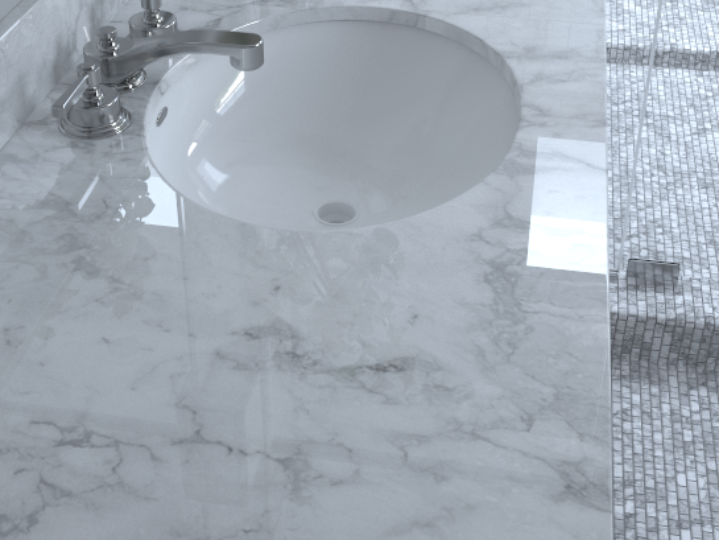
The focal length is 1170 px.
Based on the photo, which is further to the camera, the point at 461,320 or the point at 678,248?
the point at 678,248

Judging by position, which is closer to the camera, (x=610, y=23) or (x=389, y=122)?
(x=389, y=122)

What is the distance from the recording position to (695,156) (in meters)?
4.07

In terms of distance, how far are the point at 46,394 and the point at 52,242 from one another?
21 centimetres

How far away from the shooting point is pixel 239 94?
1478 mm

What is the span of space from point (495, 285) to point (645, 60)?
144 inches

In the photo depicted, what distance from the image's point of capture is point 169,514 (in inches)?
31.7

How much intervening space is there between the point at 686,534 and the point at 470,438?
1.21m

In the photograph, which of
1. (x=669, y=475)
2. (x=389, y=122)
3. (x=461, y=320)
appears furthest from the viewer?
(x=669, y=475)

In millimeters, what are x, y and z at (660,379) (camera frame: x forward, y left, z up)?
(2251, -567, -205)

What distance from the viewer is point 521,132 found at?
4.07 feet

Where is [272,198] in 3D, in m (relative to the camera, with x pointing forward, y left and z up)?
(1.40, 0.10, 0.09)

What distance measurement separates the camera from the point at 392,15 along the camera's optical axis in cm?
151

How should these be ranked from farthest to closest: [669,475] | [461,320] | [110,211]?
[669,475] → [110,211] → [461,320]

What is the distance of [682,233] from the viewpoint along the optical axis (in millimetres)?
3894

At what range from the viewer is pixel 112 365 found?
929mm

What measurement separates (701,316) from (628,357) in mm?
159

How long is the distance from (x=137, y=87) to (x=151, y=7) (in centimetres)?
12

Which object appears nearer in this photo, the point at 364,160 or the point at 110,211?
the point at 110,211

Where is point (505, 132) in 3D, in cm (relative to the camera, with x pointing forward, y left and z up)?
(133, -17, 16)

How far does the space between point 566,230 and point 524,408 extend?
0.82 feet

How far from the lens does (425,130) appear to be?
1.45 m

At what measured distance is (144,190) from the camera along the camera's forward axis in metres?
1.14
